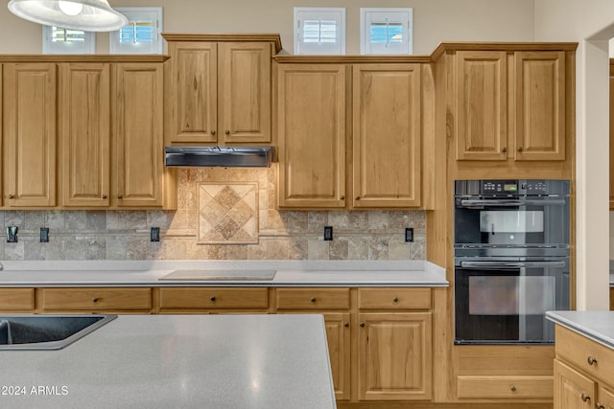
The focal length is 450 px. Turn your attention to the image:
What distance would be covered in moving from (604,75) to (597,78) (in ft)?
0.16

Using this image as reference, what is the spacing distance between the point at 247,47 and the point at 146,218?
1556 millimetres

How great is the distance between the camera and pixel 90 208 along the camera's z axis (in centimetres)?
330

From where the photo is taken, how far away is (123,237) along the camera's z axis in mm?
3594

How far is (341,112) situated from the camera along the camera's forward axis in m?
3.26

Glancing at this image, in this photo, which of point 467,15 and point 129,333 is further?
point 467,15

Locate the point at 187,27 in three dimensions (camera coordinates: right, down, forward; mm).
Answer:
(-957, -1423, 3605)

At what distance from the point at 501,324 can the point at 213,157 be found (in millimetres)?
2249

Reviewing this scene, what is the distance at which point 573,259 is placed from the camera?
2.95m

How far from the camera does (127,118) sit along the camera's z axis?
3273 mm

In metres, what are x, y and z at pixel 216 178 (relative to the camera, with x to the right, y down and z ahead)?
(-0.72, -0.21, 3.59)

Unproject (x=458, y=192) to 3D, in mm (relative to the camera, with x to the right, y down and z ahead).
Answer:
(1002, -83, 2984)

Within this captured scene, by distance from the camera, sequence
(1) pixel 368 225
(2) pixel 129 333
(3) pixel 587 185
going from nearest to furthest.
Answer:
(2) pixel 129 333
(3) pixel 587 185
(1) pixel 368 225

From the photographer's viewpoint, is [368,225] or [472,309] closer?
[472,309]

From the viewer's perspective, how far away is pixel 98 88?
327cm

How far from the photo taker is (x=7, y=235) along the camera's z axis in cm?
359

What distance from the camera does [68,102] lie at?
328cm

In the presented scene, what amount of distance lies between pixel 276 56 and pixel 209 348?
239cm

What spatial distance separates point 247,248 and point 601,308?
2491 millimetres

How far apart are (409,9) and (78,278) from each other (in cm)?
323

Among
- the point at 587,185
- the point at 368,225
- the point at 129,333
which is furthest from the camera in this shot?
the point at 368,225

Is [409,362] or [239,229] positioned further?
[239,229]

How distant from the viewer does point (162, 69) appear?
3264 mm
